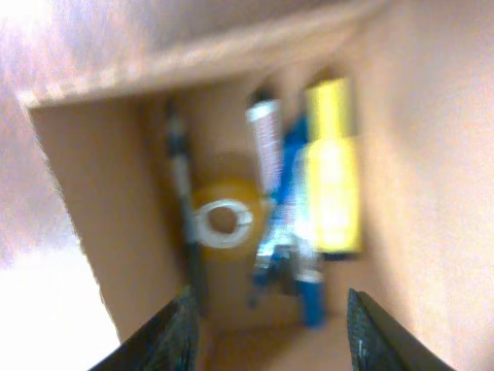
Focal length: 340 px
**Question:** What's the minimum gripper opening that fits around the yellow tape roll, in metres?
**Answer:** 0.05

